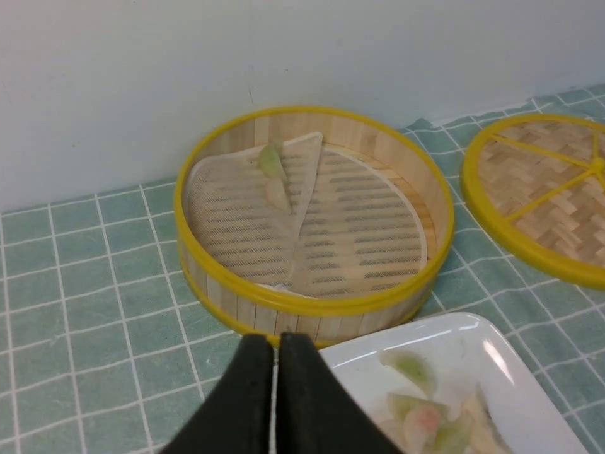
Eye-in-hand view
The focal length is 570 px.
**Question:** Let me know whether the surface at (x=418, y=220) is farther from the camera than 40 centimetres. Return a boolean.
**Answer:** True

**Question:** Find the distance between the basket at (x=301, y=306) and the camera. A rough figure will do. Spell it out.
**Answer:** Forty-four centimetres

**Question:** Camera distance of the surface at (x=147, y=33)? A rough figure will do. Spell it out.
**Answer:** Forty-nine centimetres

